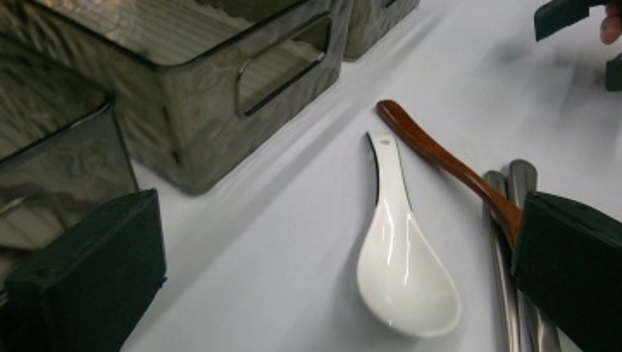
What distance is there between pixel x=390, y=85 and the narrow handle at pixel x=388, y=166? 0.101 m or so.
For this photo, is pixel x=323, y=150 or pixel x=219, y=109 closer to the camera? Looks like pixel x=219, y=109.
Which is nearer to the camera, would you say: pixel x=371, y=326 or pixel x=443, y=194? Pixel x=371, y=326, by the look of it.
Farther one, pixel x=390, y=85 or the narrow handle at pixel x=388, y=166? Pixel x=390, y=85 is the farther one.
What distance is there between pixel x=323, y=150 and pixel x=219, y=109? I get 0.075 m.
